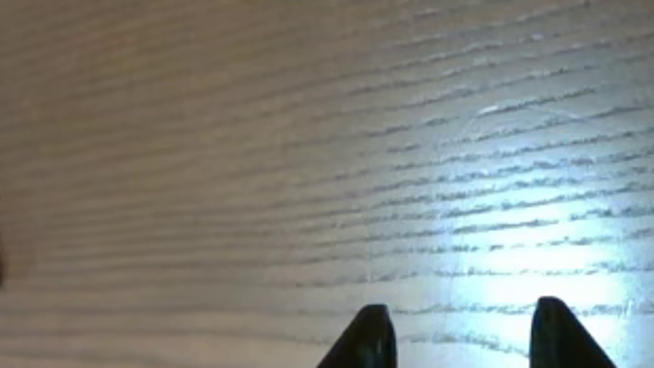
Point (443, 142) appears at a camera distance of 18 cm.
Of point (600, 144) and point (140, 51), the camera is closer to point (600, 144).
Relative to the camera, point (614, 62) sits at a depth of 15 cm.
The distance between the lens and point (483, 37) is 16 cm.
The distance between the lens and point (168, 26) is 20 cm.
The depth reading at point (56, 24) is 22 cm.
